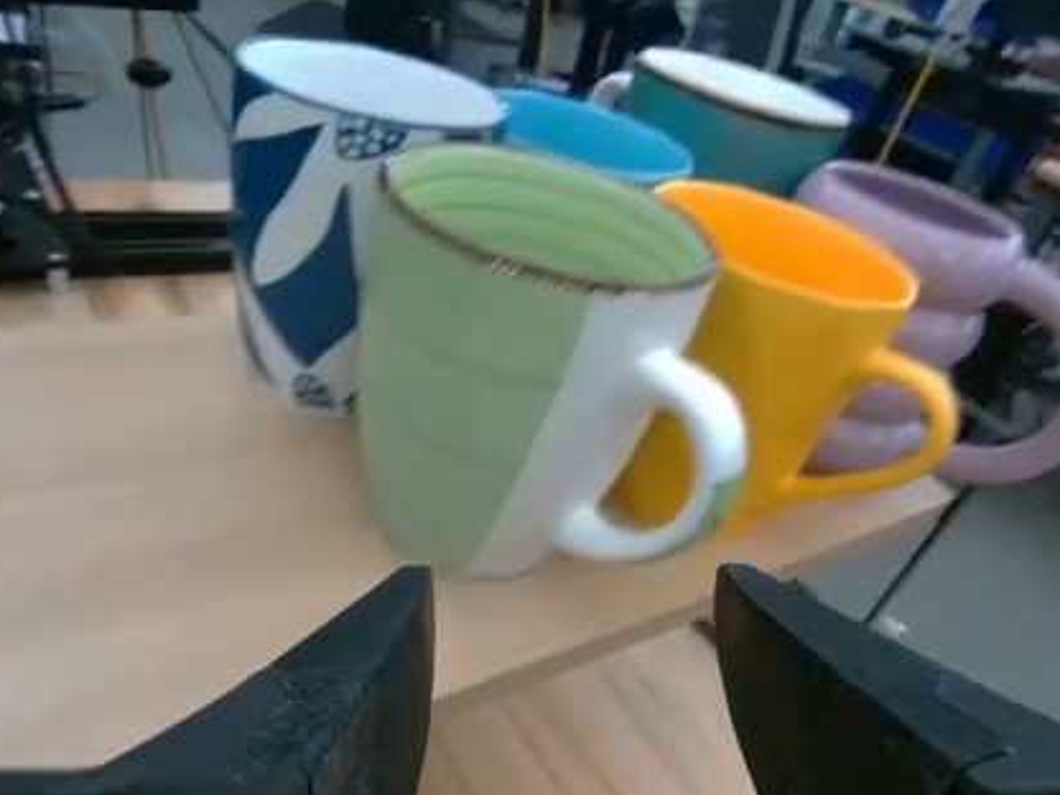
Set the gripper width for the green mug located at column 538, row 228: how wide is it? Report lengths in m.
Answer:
0.086 meters
